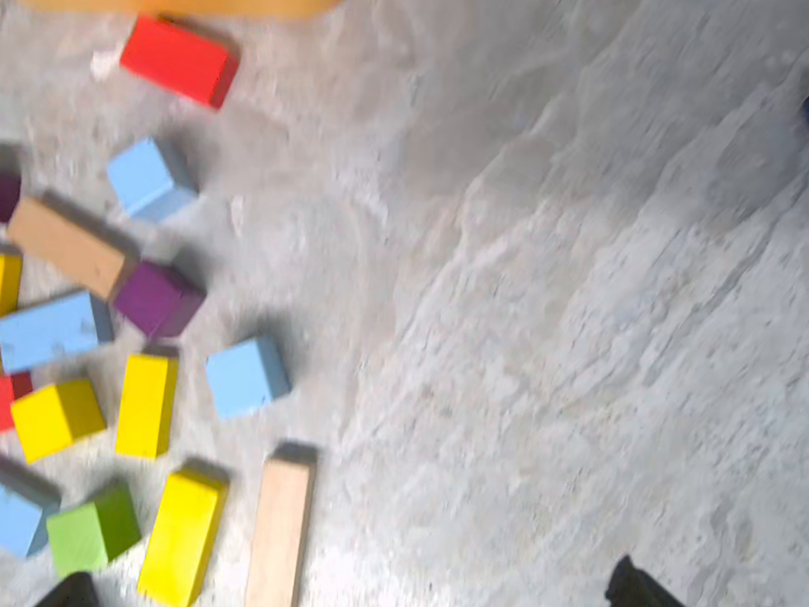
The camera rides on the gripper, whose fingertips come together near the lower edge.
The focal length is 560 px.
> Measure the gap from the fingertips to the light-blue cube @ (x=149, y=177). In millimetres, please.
Approximately 252 mm
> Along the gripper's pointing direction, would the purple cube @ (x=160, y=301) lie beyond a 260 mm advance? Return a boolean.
False
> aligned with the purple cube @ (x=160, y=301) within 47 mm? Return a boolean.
False
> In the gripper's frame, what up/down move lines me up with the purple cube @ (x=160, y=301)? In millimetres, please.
50 mm down
